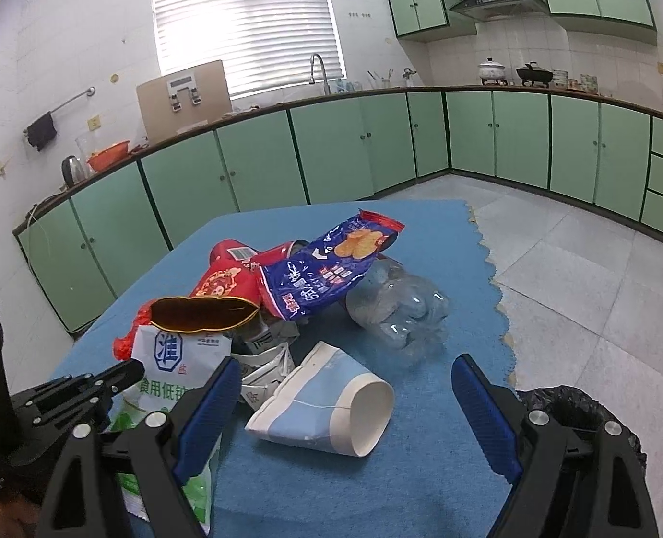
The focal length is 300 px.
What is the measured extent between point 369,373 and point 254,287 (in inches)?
4.68

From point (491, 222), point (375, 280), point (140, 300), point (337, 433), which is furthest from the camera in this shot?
point (491, 222)

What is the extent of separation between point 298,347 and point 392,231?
12.7 cm

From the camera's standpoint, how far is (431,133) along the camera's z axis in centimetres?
207.4

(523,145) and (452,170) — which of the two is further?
(452,170)

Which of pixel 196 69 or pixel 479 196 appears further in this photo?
pixel 479 196

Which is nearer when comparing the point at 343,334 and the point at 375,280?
the point at 375,280

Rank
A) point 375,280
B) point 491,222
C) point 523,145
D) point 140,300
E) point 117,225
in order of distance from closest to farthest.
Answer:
1. point 375,280
2. point 140,300
3. point 117,225
4. point 491,222
5. point 523,145

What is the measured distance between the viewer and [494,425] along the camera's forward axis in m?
0.068

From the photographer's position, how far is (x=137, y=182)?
122.8 cm

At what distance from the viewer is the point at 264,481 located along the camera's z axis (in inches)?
5.80

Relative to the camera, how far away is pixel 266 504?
13.3cm

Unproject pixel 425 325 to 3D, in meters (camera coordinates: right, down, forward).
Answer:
(0.063, 0.038, 0.189)

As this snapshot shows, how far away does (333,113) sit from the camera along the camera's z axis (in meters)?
1.629

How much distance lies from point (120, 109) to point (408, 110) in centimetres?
202.2

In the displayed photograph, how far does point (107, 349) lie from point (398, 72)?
2913 mm

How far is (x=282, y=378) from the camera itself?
199 millimetres

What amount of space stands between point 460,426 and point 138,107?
2200 millimetres

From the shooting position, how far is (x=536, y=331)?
760 mm

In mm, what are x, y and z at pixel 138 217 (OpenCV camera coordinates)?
(-1018, -277, 1295)

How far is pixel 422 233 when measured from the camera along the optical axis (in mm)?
376

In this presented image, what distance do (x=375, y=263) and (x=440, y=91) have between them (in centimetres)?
240.3

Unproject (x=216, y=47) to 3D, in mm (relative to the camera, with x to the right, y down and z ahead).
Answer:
(-828, -1558, 1516)
